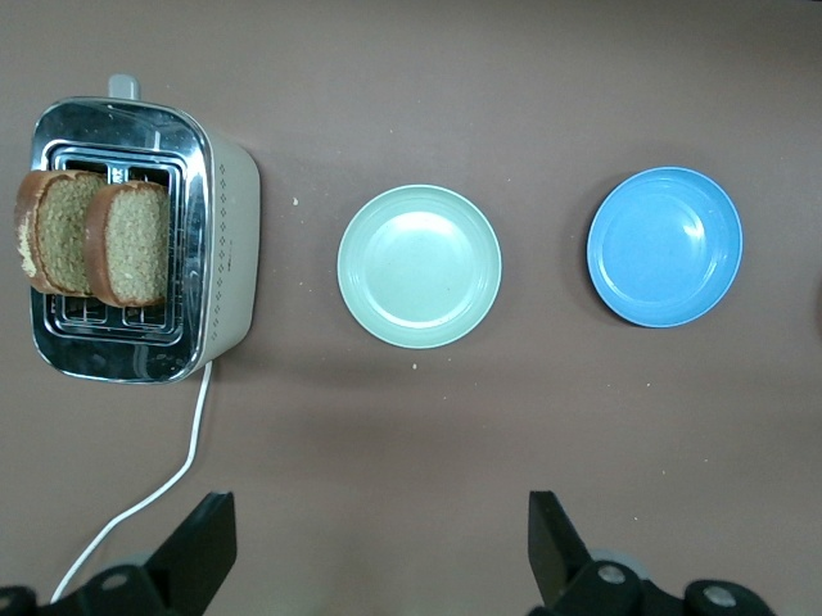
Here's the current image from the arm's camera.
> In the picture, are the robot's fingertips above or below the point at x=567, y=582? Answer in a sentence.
In the picture, the robot's fingertips are above the point at x=567, y=582.
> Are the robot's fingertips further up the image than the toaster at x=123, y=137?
No.
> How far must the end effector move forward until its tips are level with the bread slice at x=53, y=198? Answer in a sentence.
For the fingertips to be even with the bread slice at x=53, y=198, the arm must advance 9.5 in.
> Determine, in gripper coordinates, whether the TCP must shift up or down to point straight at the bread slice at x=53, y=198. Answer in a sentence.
In gripper coordinates, pointing straight at the bread slice at x=53, y=198 requires the gripper to move up.
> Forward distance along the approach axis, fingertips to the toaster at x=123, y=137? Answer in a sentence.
The toaster at x=123, y=137 lies ahead of the gripper tips, along the gripper axis, by 10.8 in.
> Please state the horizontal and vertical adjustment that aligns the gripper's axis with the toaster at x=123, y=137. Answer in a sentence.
In the gripper's own frame, pointing the fingers straight at the toaster at x=123, y=137 calls for a shift of 9.4 in left and 7.4 in up.
